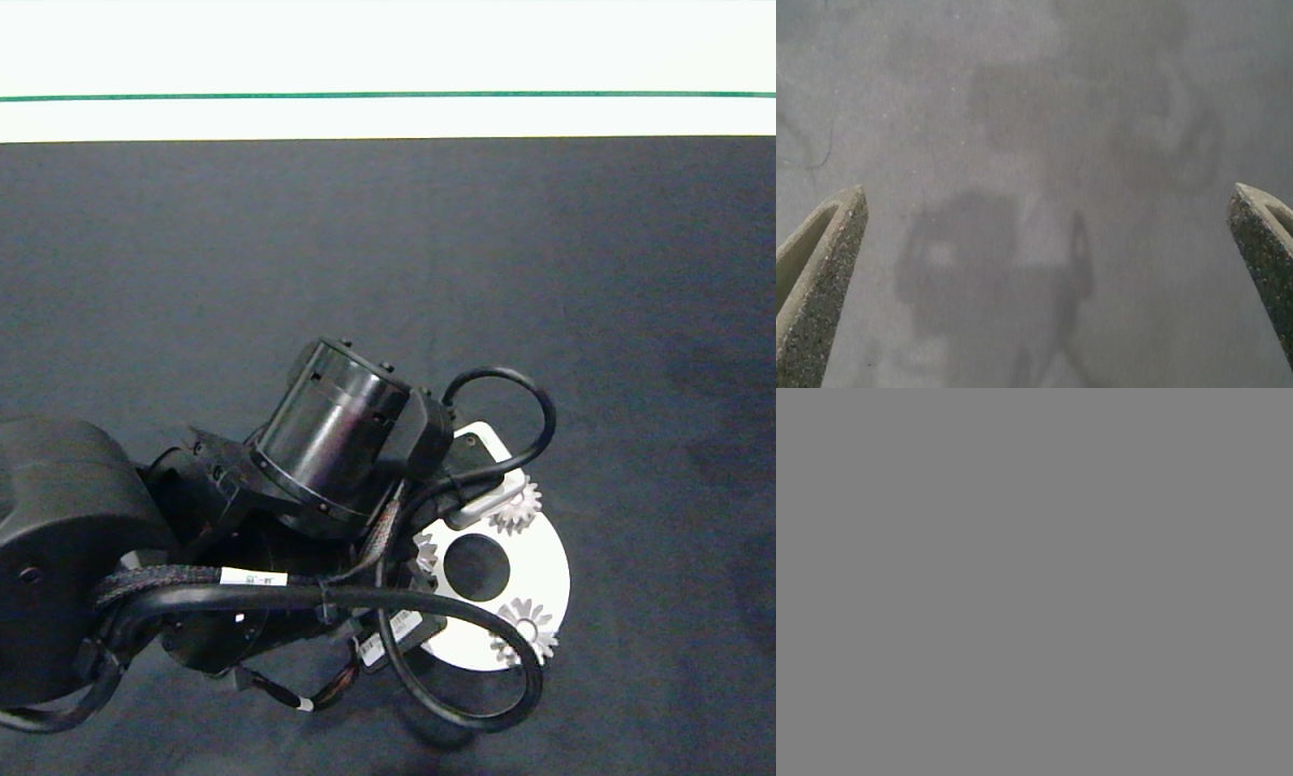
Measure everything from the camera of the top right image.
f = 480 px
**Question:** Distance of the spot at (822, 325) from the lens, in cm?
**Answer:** 9.3

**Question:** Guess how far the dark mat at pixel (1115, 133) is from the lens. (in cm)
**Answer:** 32.7

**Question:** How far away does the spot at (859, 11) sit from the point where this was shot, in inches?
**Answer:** 12.1

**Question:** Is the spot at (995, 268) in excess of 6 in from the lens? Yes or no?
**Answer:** yes

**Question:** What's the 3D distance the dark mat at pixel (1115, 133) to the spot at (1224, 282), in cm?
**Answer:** 12.8

